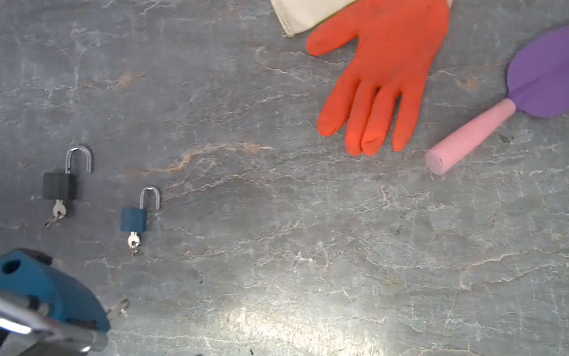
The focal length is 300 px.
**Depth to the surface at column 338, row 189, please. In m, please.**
0.323m

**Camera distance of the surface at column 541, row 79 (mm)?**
271mm

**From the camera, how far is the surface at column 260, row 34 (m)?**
0.360m

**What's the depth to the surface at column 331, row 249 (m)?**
0.320m

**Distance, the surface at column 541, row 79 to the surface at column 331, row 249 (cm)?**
26.7cm

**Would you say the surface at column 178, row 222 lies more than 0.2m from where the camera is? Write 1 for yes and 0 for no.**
1

